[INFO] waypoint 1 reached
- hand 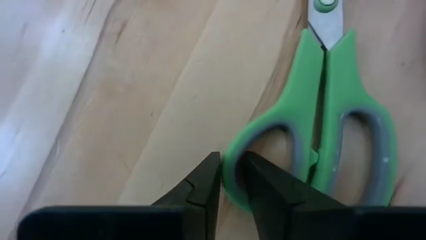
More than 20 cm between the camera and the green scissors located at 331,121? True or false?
False

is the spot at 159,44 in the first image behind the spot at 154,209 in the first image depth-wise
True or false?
True

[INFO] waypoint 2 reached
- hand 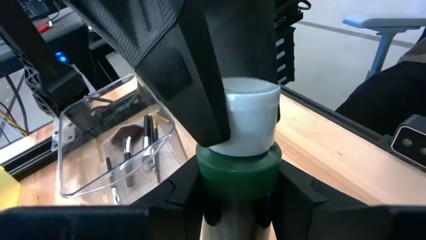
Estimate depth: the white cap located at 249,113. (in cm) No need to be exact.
Roughly 7 cm

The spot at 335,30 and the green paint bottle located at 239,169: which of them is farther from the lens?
The spot at 335,30

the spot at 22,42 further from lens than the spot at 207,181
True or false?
True

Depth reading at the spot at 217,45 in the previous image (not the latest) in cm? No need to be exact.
Roughly 10 cm

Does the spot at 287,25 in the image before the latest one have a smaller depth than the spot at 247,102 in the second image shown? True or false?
False

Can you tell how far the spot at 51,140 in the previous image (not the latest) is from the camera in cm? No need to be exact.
Roughly 11 cm

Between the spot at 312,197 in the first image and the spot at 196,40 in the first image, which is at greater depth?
The spot at 196,40 in the first image

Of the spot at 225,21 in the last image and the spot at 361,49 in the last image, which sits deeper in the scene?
The spot at 361,49 in the last image

